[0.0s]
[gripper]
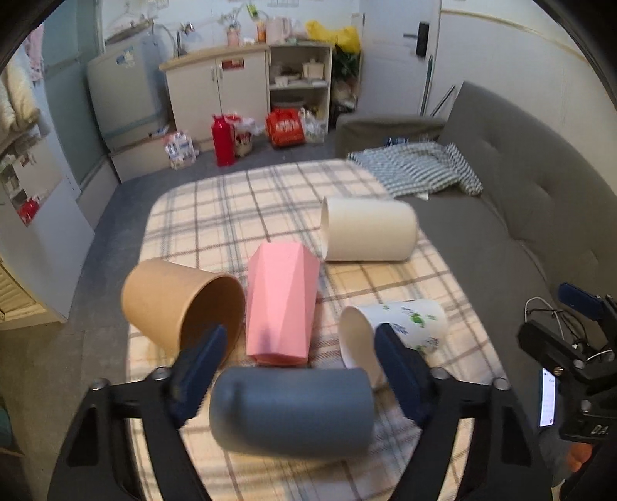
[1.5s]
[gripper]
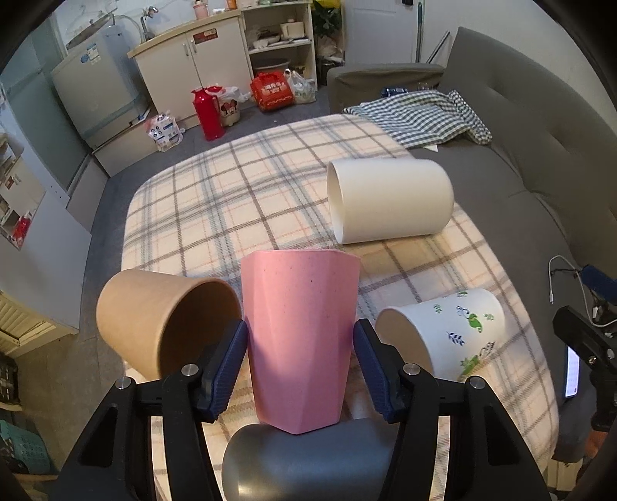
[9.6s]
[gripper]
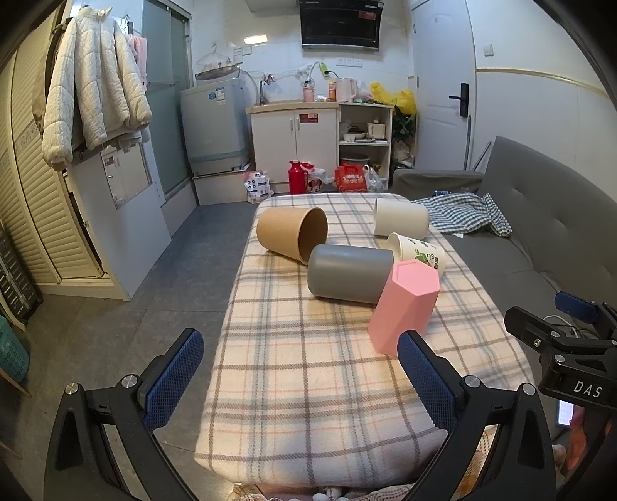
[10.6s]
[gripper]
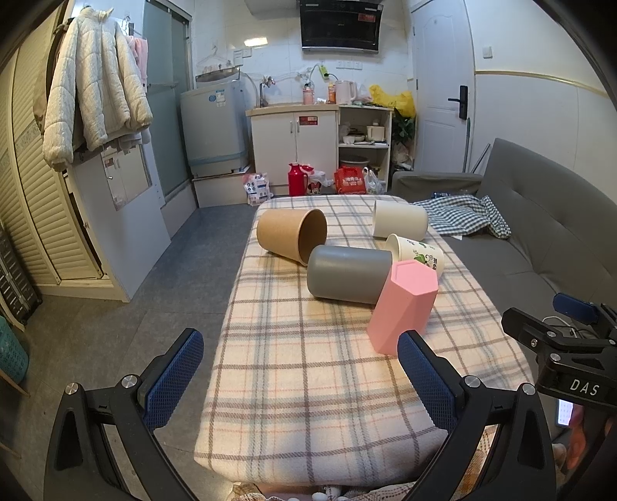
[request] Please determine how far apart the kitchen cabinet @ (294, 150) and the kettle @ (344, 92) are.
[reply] 712mm
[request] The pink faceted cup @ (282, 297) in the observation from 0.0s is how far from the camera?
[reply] 181mm
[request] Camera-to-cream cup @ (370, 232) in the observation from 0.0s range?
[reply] 228mm
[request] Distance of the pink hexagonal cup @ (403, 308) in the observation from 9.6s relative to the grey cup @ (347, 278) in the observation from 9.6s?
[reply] 83mm
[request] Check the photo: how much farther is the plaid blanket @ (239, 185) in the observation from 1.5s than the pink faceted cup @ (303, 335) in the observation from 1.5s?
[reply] 164mm
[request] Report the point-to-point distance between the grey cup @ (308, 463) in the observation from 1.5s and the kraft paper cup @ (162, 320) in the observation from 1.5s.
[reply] 94mm
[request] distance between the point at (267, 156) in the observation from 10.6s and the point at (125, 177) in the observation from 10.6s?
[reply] 1191mm
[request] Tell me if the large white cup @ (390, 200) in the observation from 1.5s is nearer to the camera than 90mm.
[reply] no
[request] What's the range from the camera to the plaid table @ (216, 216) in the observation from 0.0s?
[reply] 323mm
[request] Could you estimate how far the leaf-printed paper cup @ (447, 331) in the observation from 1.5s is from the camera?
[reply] 107mm
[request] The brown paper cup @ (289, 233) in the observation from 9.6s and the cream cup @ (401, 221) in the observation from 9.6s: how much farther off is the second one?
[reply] 56mm
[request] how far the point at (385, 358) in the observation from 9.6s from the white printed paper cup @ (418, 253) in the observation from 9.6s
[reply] 148mm
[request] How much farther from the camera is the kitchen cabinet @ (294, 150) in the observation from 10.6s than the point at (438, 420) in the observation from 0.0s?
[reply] 1769mm
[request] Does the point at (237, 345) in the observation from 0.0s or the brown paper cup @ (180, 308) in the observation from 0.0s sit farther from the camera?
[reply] the point at (237, 345) in the observation from 0.0s
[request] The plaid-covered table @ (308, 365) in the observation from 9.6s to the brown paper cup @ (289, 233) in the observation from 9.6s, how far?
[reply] 183mm
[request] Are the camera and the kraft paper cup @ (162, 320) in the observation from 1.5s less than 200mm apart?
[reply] yes
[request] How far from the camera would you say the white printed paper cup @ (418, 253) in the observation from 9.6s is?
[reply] 294mm
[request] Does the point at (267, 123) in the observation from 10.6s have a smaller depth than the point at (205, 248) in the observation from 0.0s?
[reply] no
